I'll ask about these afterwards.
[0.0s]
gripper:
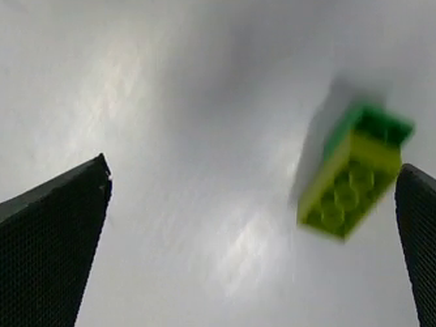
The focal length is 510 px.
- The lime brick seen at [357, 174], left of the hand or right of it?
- Right
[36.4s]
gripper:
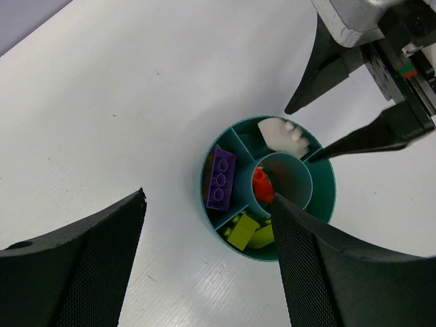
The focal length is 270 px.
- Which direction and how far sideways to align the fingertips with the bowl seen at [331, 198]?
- Right 0.129 m
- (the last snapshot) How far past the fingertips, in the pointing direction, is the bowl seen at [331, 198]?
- Roughly 0.075 m
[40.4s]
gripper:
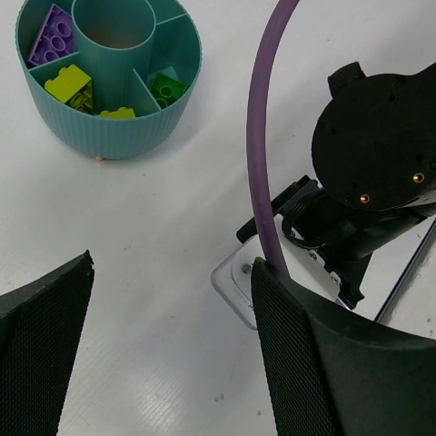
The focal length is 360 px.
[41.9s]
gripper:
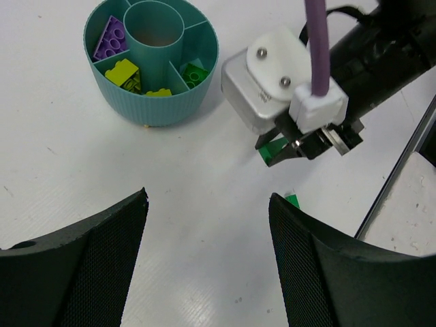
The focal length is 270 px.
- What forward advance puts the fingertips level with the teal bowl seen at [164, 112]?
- Roughly 0.161 m
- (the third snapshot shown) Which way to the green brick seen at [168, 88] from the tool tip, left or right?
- Left
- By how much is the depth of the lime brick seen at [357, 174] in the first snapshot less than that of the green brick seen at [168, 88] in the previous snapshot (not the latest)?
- 0.065 m
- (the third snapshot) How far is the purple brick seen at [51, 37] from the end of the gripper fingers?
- Roughly 0.256 m
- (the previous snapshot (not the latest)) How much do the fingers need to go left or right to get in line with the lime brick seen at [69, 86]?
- Left 0.084 m
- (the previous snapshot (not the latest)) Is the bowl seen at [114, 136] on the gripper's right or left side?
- Left
